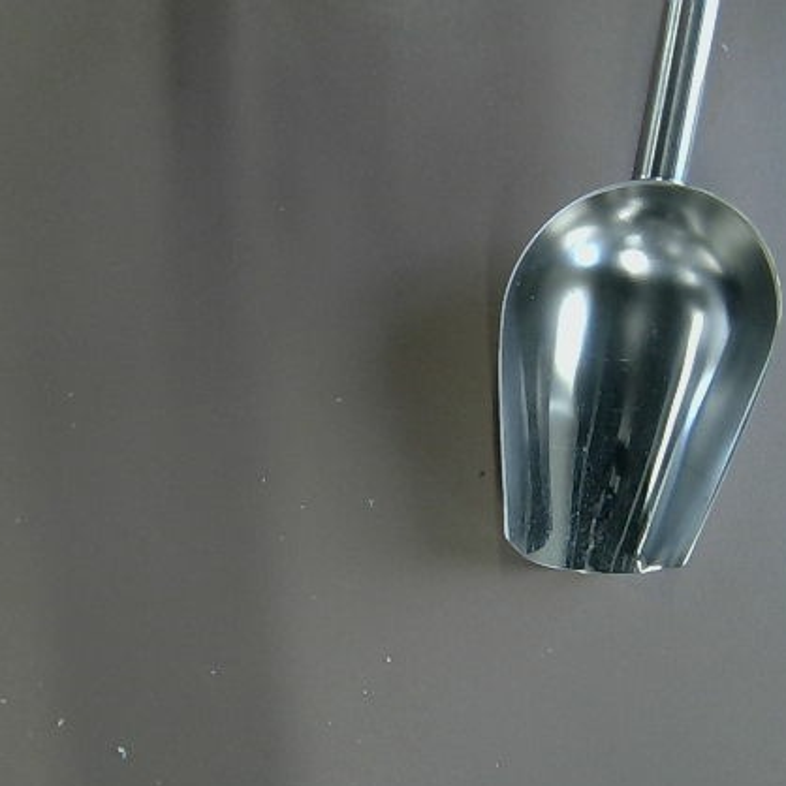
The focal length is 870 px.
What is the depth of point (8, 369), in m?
0.342
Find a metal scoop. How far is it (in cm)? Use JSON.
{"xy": [640, 318], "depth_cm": 31.7}
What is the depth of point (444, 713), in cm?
34.9
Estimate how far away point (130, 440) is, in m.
0.344
